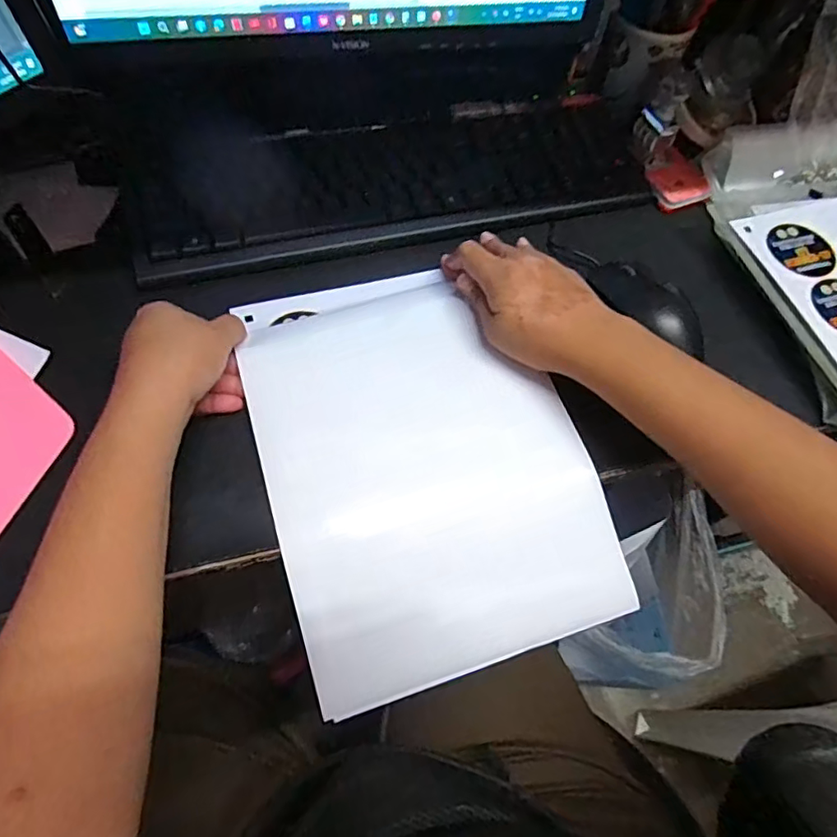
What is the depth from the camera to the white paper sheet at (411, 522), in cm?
39.9
